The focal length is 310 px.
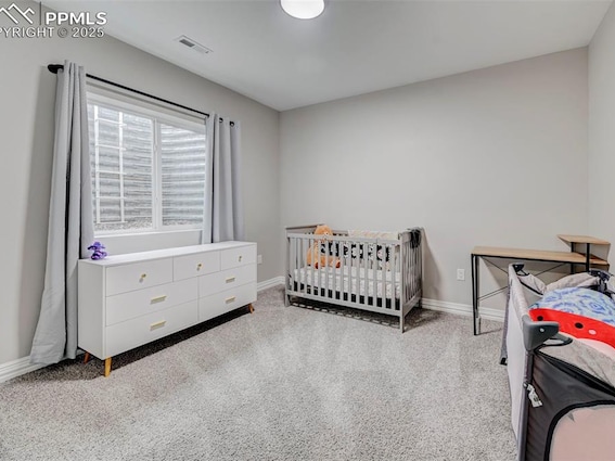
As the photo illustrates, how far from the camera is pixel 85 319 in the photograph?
210 cm

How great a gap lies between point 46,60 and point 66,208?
97 cm

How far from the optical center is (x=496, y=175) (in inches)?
110

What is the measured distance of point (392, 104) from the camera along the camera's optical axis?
3.30m

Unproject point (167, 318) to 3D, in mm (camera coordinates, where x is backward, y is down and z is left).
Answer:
(-2366, 660, 1047)

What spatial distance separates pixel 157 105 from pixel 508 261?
3411 millimetres

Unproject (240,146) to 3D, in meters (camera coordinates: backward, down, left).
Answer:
(-3.48, -0.93, 0.74)

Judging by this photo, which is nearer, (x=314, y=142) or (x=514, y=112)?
(x=514, y=112)

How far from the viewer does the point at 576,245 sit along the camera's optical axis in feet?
8.03

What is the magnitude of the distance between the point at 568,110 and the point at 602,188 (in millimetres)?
772

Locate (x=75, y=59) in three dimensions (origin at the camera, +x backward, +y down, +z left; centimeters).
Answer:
(-222, -120, 162)

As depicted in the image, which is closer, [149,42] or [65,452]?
[65,452]

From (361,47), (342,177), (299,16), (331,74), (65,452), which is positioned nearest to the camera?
(65,452)

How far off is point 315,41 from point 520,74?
1.82 metres

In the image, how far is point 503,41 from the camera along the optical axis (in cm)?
234

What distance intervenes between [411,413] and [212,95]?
322 centimetres

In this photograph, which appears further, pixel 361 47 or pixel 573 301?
pixel 361 47

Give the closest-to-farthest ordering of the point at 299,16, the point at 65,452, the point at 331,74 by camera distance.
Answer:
the point at 65,452
the point at 299,16
the point at 331,74

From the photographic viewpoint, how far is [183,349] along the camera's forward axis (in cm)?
234

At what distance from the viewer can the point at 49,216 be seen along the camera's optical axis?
2077mm

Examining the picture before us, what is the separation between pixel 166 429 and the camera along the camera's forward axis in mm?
1497

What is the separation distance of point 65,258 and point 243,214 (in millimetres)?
1791

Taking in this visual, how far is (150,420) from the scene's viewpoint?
156cm
